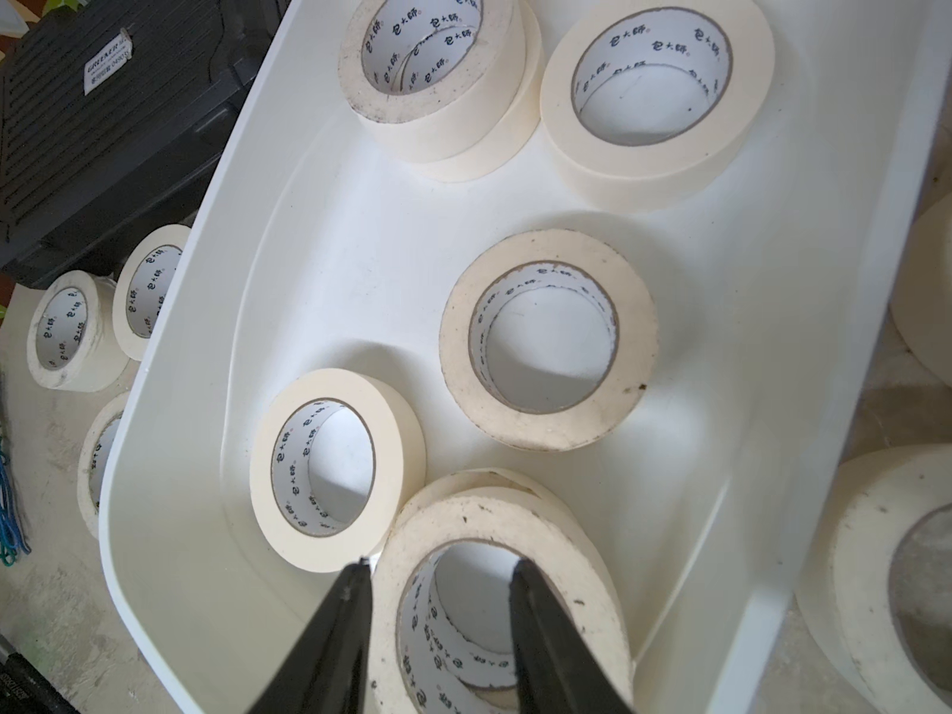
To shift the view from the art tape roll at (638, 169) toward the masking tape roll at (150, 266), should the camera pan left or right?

left

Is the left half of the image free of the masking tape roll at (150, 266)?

no

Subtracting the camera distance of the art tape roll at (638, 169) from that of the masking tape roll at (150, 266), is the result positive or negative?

positive

